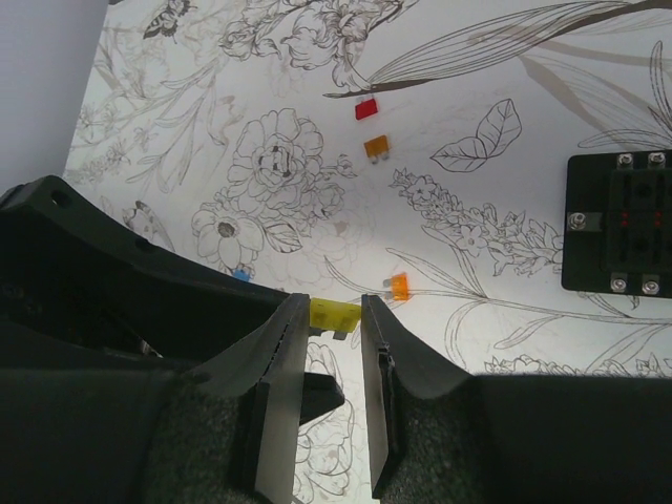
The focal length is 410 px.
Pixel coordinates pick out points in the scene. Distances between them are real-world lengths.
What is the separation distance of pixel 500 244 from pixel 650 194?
0.09 m

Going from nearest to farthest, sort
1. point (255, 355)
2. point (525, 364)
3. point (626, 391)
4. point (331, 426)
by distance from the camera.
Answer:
point (626, 391)
point (255, 355)
point (525, 364)
point (331, 426)

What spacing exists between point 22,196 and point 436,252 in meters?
0.24

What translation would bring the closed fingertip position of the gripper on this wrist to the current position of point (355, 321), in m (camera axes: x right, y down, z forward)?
(0.012, 0.007, 0.006)

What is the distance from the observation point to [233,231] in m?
0.40

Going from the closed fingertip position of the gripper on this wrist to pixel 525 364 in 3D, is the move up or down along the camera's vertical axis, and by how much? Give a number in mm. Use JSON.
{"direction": "down", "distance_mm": 54}

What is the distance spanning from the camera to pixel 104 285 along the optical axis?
5.94 inches

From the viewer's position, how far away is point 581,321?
0.25 meters

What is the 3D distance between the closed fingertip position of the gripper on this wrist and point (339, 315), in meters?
0.009

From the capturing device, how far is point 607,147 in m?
0.26

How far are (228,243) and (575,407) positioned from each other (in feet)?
1.29

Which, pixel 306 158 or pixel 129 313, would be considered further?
pixel 306 158

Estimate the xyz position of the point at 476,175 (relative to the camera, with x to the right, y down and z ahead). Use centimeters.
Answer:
(9.7, -5.6, 29.3)

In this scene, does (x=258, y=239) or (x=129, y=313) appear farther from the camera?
(x=258, y=239)

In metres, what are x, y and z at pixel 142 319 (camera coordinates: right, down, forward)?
(-0.078, 0.026, 0.161)

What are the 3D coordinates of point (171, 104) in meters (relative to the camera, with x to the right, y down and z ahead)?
(-0.191, -0.170, 0.466)

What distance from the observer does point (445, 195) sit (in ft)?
0.99

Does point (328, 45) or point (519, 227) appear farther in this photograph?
point (328, 45)

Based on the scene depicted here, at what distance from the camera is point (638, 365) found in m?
0.24

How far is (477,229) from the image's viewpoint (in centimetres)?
29.0

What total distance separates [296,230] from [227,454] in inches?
12.43

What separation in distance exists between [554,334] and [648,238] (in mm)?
77

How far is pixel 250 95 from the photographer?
16.02 inches

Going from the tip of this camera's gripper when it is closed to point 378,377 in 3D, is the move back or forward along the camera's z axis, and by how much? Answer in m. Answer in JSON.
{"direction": "back", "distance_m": 0.064}

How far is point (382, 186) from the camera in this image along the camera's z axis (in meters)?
0.33

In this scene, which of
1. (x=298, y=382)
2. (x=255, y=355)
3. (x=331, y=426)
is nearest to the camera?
(x=255, y=355)

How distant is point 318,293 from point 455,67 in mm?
206
